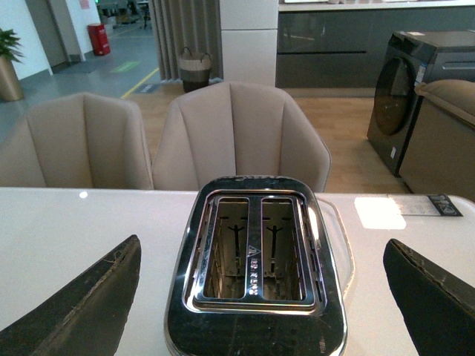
In the gripper's camera frame, the direction toward the chrome toaster at (252, 326) is down.
Along where the gripper points, the separation between its tips and the chrome toaster at (252, 326) is 66 mm.
